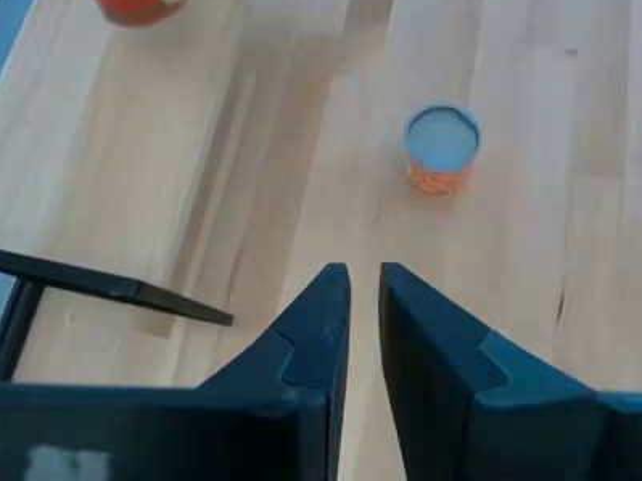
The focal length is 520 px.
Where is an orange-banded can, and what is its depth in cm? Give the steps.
Pixel: (440, 152)
Endpoints: (442, 105), (442, 193)
Apparent size = 193 − 105 = 88 px
Actual size ≈ 7.9 cm
Distance = focal length × actual size / apparent size = 520 × 7.9 / 88 = 46.7 cm
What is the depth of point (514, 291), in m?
0.45
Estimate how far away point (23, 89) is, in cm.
41.5
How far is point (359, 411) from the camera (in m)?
0.44
